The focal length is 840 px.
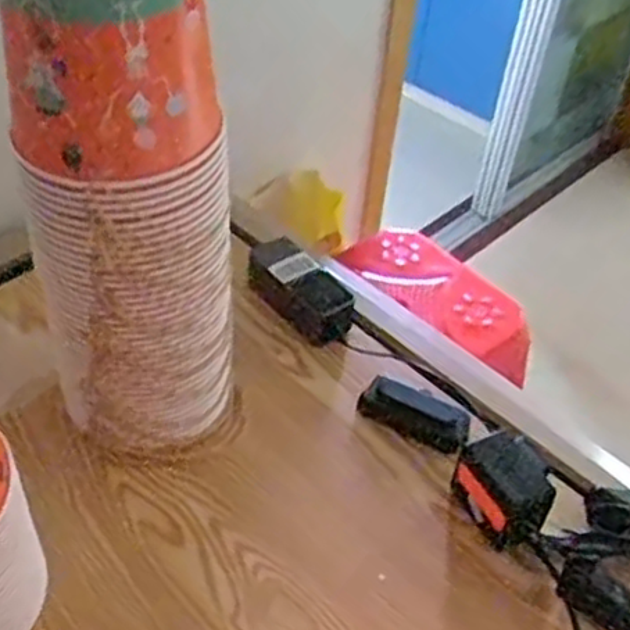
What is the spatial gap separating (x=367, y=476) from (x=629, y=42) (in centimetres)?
186.0

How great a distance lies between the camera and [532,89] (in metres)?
2.364

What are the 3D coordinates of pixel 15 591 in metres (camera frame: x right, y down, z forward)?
(-0.241, 0.223, 0.649)

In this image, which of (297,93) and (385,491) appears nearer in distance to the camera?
(385,491)

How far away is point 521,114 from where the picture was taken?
240.8 cm

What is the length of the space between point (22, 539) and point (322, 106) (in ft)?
3.722

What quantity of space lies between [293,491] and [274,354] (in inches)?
6.89

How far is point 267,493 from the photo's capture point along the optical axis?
757 millimetres

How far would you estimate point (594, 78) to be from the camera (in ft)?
7.723

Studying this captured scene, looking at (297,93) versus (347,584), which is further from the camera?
(297,93)

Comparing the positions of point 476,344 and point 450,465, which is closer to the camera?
point 450,465

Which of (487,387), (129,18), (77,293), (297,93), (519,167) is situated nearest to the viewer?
(129,18)

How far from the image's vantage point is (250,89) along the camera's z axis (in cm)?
158.6

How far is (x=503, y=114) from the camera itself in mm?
2422

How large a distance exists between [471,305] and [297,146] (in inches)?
22.90

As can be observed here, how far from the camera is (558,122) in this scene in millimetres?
2526

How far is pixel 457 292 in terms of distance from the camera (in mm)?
1238

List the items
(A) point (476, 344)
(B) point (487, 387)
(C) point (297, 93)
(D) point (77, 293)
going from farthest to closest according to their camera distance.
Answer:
1. (C) point (297, 93)
2. (A) point (476, 344)
3. (B) point (487, 387)
4. (D) point (77, 293)

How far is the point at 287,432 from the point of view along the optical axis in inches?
31.93

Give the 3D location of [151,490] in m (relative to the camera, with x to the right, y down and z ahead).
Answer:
(-0.149, 0.160, 0.750)

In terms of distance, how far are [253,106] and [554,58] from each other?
1.035 metres

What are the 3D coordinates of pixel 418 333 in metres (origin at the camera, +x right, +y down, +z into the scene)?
(0.112, 0.022, 0.932)

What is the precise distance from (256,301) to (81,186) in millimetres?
362
